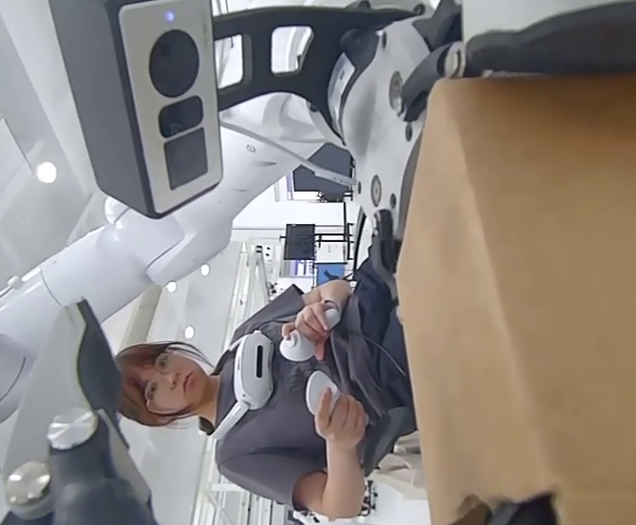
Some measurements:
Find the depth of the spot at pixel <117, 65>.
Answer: 12.1 cm.
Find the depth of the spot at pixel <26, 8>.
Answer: 458.1 cm.
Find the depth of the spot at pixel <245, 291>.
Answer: 606.2 cm.
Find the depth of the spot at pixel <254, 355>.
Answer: 94.8 cm.
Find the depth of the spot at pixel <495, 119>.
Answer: 8.2 cm.
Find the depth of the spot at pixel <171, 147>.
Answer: 14.4 cm.
